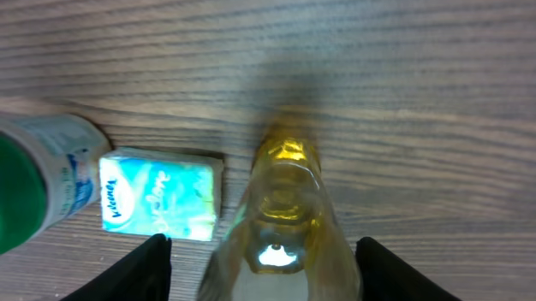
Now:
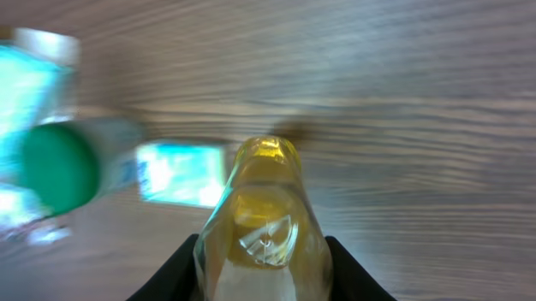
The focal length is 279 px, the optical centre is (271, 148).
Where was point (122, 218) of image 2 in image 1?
[66, 250]
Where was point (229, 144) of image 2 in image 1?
[222, 158]
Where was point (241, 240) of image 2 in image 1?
moved
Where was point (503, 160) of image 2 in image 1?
[534, 187]
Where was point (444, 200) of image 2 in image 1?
[469, 228]
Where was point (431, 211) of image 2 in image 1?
[454, 240]
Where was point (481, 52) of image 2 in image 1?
[525, 69]
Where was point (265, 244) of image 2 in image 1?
moved
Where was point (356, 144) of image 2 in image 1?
[380, 165]
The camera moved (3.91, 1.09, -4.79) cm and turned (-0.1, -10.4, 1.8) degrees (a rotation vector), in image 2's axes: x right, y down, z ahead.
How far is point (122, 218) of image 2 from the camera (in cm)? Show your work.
Match in image 1: (66, 250)
Lens distortion: small
Corrected for the turn = (66, 250) rotated by (0.1, 10.4, -1.8) degrees = (138, 244)
Disparity in y = 244 - 218 = 26 px
Pixels from centre = 244 - 148 = 96 px
Depth = (focal length * move down - pixels from centre * move ahead) / disparity = (279 * 1.09 - 96 * (-4.79)) / 26 = (304.11 - (-459.84)) / 26 = 763.95 / 26 = 29.4 cm
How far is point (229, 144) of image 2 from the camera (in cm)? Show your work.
Match in image 1: (222, 158)
Lens distortion: small
Corrected for the turn = (222, 158) rotated by (0.1, 10.4, -1.8) degrees = (273, 158)
Disparity in x = 273 - 229 = 44 px
Pixels from centre = 273 - 271 = 2 px
Depth = (focal length * move right - pixels from centre * move ahead) / disparity = (279 * 3.91 - 2 * (-4.79)) / 44 = (1090.89 - (-9.58)) / 44 = 1100.47 / 44 = 25.0 cm
